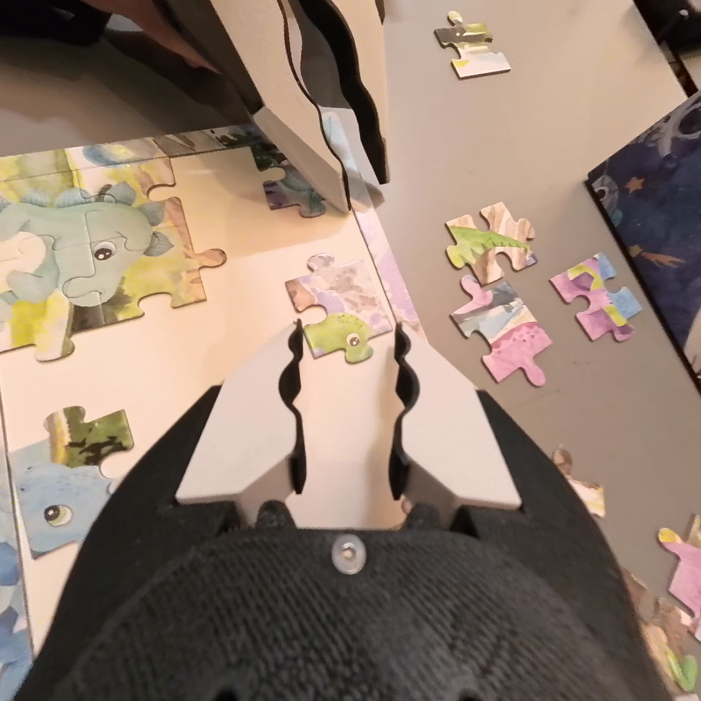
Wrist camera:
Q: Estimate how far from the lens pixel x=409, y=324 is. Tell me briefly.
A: 6.5 inches from the camera.
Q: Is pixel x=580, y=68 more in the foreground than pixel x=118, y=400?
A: nope
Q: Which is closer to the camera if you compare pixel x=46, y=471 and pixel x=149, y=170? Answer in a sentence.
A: Pixel x=46, y=471 is the nearer one.
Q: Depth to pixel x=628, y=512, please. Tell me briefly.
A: Roughly 6.2 inches from the viewpoint.
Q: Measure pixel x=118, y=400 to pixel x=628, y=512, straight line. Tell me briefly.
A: ~10.5 inches
